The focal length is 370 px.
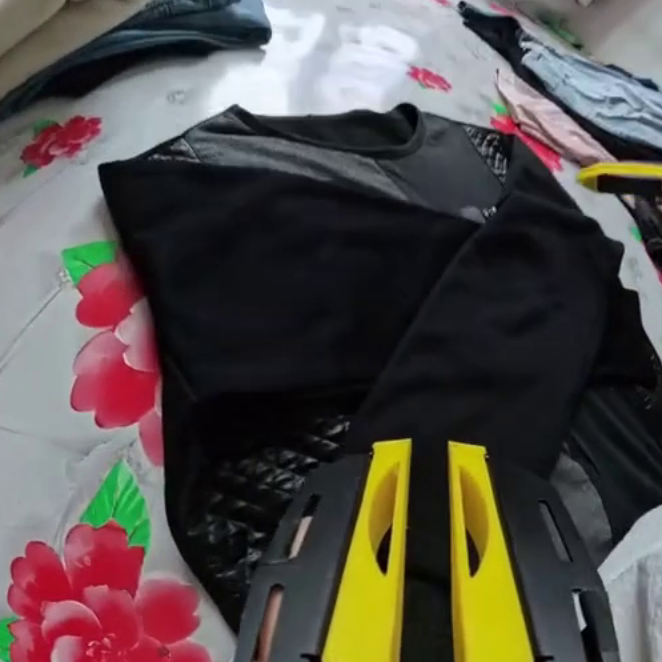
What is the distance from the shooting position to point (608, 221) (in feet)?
1.630

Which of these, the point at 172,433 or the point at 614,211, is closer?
the point at 172,433

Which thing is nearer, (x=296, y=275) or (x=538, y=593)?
(x=538, y=593)

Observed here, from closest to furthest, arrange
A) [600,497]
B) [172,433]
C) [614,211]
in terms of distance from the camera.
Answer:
[172,433]
[600,497]
[614,211]

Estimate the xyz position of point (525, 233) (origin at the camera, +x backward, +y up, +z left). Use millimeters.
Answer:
(-321, 100, -172)

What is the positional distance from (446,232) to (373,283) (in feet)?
0.304

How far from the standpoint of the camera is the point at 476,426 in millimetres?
220

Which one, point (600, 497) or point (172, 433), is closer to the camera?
point (172, 433)

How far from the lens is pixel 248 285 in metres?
0.233

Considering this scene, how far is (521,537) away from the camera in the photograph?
0.068 meters

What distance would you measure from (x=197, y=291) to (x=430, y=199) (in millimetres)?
221

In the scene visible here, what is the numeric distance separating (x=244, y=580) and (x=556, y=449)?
0.221 meters

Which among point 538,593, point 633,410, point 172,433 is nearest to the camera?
point 538,593

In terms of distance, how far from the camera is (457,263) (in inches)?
10.89

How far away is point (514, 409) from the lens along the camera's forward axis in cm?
23.0

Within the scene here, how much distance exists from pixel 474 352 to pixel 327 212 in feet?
0.474

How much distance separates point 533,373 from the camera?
24.7cm

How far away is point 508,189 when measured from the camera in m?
0.385

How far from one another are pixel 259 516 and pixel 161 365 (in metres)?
0.104

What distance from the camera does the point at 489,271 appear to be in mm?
285

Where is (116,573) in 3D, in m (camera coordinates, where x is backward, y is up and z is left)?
(-0.163, -0.116, 0.127)

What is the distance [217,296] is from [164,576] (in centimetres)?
15.7

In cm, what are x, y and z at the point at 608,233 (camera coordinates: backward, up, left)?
(-47.8, 18.1, -40.6)
